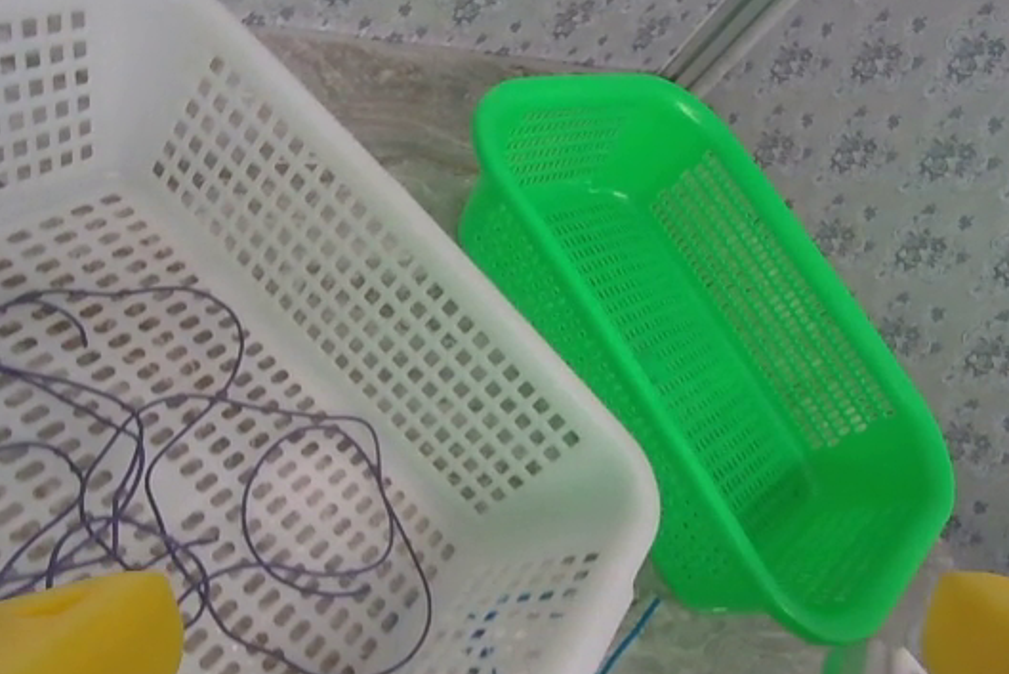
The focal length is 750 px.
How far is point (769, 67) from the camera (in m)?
0.780
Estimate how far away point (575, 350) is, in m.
0.427
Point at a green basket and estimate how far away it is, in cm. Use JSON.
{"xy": [620, 216], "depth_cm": 61.4}
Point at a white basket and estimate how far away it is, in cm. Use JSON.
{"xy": [117, 140], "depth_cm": 36.6}
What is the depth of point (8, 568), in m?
0.260
